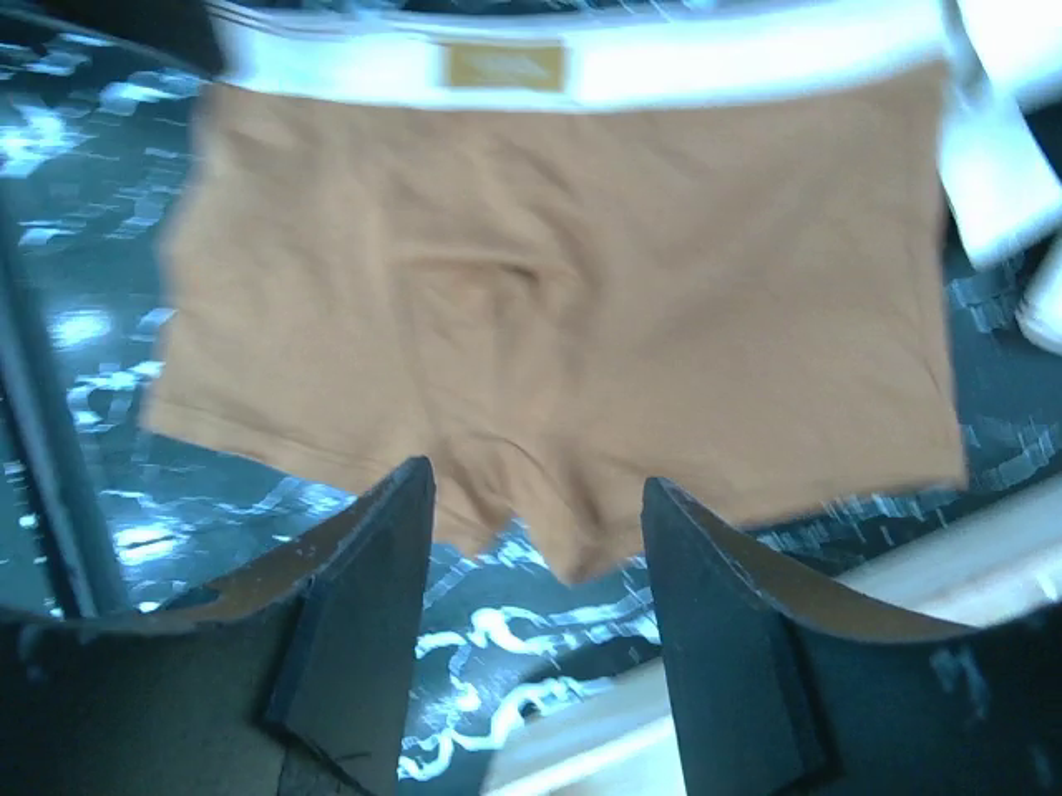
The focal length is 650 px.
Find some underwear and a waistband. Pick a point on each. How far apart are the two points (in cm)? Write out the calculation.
Underwear: at (573, 261), depth ≈ 27.9 cm
Waistband: at (780, 50), depth ≈ 26.5 cm
Gap in the image plane ≈ 12.0 cm
Depth gap = 27.9 - 26.5 = 1.4 cm
Distance = √(gap in the image plane² + depth gap²) = √(12.0² + 1.4²) = 12.1 cm
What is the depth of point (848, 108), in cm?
26.5
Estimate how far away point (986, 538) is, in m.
0.252
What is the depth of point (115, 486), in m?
0.322
